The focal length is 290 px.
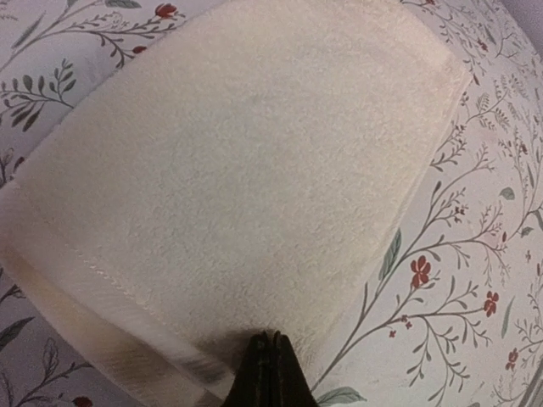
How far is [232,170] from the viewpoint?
0.369 feet

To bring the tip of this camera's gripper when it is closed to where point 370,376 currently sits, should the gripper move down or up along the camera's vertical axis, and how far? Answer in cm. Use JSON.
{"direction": "down", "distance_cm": 2.9}

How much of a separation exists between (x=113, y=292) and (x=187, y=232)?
3.6cm

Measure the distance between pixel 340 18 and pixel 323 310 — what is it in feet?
0.524

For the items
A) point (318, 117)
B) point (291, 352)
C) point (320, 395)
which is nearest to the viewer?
point (291, 352)

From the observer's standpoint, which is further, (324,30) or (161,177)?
(324,30)

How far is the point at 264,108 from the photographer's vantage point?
12.3 cm

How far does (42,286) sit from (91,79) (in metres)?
0.090

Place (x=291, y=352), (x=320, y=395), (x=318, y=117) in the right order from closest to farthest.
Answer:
(x=291, y=352), (x=320, y=395), (x=318, y=117)

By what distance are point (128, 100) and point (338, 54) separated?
109 mm

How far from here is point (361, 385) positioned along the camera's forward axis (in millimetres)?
107

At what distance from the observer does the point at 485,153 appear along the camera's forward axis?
6.51 inches

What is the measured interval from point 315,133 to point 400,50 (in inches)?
3.90

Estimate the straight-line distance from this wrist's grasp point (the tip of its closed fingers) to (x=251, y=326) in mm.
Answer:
11

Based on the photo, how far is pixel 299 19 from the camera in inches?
5.48

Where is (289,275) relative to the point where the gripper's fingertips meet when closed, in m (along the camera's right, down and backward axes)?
(0.008, -0.022, -0.015)

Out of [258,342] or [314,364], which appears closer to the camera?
[258,342]

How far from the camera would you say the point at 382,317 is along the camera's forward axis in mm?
117

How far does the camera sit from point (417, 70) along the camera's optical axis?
159 mm

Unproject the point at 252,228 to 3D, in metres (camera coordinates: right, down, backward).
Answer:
(-0.006, 0.011, -0.109)

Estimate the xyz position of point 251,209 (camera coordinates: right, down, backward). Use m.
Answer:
(-0.007, 0.004, -0.110)

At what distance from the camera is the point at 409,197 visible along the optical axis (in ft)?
0.442

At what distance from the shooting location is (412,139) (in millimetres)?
144

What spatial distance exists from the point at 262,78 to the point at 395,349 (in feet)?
0.467

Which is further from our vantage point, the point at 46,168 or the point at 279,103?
the point at 279,103

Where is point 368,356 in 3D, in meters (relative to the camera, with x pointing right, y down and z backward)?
(0.044, 0.070, -0.111)

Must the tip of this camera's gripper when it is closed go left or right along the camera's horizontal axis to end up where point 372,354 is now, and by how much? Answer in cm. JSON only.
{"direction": "right", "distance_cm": 4.6}
